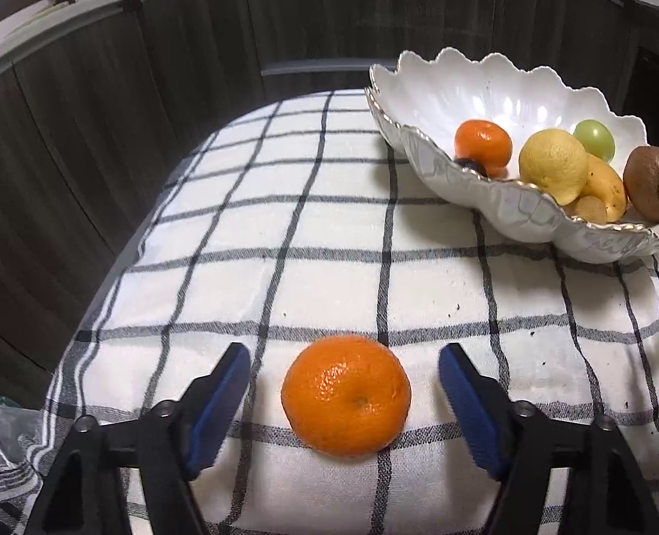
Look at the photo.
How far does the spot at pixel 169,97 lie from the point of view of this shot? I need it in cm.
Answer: 79.6
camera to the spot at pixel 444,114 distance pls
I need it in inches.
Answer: 10.3
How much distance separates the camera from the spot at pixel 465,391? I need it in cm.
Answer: 8.5
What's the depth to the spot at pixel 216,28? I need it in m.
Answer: 0.605
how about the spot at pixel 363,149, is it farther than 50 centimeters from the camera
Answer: no
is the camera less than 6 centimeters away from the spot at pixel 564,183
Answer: no
